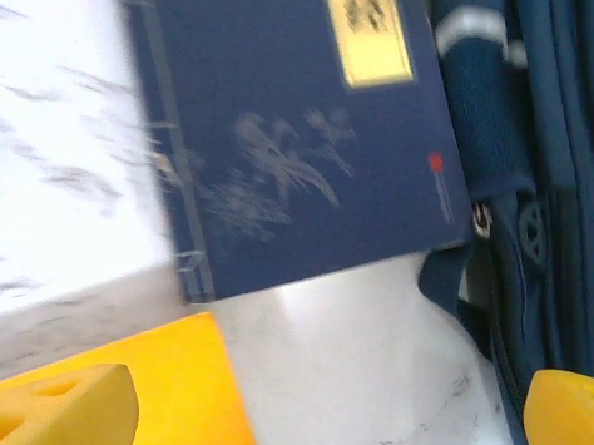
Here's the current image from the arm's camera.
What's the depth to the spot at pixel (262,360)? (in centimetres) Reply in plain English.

The spot at pixel (262,360) lies at roughly 19.7cm from the camera.

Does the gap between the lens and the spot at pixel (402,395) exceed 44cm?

no

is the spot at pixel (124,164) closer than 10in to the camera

yes

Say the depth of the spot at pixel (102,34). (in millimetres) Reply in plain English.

The estimated depth of the spot at pixel (102,34) from the camera is 194mm.

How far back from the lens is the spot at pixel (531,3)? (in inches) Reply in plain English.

The camera sees the spot at pixel (531,3) at a depth of 8.8in.

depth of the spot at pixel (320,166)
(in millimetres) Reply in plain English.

From the viewpoint of this photo, the spot at pixel (320,166) is 205mm away.

